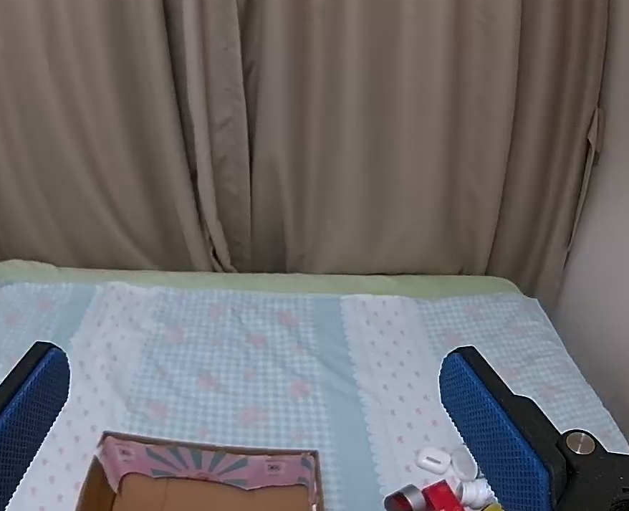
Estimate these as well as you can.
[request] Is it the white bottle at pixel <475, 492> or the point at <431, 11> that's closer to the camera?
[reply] the white bottle at pixel <475, 492>
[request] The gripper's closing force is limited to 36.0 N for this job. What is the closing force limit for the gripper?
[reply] 36.0 N
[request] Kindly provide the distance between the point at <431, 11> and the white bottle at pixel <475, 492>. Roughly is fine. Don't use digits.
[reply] eighty-eight centimetres
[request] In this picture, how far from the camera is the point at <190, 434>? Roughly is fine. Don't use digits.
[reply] sixty-two centimetres
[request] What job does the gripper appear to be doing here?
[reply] Probably putting small items into a box
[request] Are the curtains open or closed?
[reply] The curtains are drawn closed.
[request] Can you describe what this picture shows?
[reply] Two blue-padded gripper fingers reach over a bed with a pale blue and white patterned cover, with a cardboard box and a cluster of small items near the bottom edge and brown curtains behind.
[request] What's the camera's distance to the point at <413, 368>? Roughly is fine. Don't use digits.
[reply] eighty centimetres
